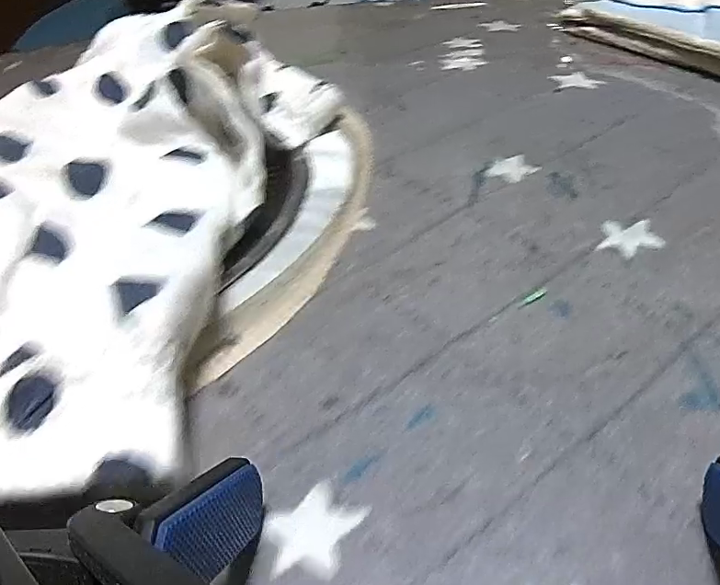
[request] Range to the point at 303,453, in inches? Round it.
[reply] 7 inches
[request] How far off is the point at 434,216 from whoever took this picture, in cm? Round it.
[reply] 26 centimetres
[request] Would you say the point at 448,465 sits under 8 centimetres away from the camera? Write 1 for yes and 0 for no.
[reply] 0
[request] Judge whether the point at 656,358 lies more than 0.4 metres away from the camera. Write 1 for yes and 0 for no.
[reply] 0
